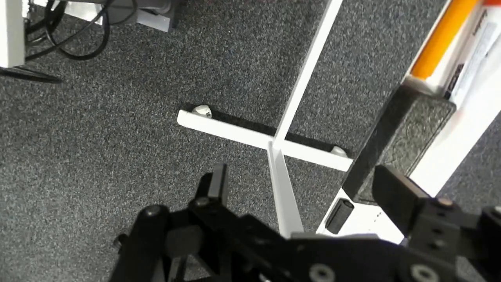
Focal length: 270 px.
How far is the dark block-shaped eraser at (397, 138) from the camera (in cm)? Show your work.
Actual span ≈ 12.2 cm
Edges: (354, 201), (428, 95)
Span in pixels = √((428 - 354)² + (201 - 95)²) = 129 px
Depth = focal length · actual span / span in pixels = 270 · 12.2 / 129 = 25.5 cm
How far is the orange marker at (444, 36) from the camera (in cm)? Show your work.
Actual span ≈ 1.8 cm
Edges: (434, 30), (451, 41)
Span in pixels = √((451 - 434)² + (41 - 30)²) = 20 px
Depth = focal length · actual span / span in pixels = 270 · 1.8 / 20 = 24.3 cm
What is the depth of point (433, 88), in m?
0.258
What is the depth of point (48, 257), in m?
1.435
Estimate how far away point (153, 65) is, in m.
1.017
